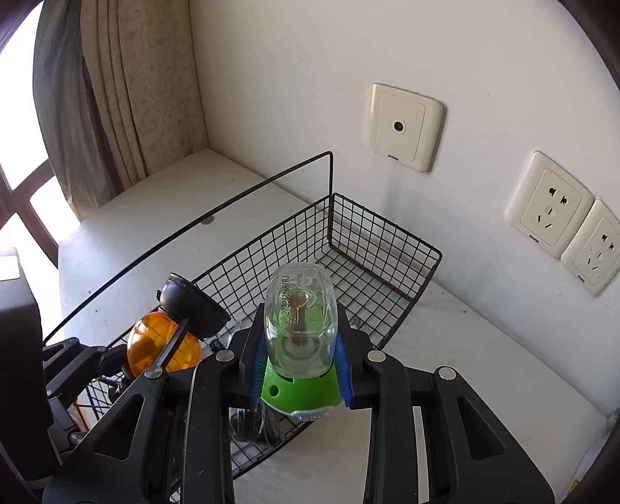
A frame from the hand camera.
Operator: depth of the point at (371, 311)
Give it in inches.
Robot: About 10.7 inches
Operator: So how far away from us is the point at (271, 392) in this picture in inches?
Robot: About 4.5 inches
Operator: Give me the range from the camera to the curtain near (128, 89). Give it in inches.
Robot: About 13.2 inches
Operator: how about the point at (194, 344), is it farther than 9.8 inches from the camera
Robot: No
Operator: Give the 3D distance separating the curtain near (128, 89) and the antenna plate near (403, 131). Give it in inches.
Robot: About 21.9 inches
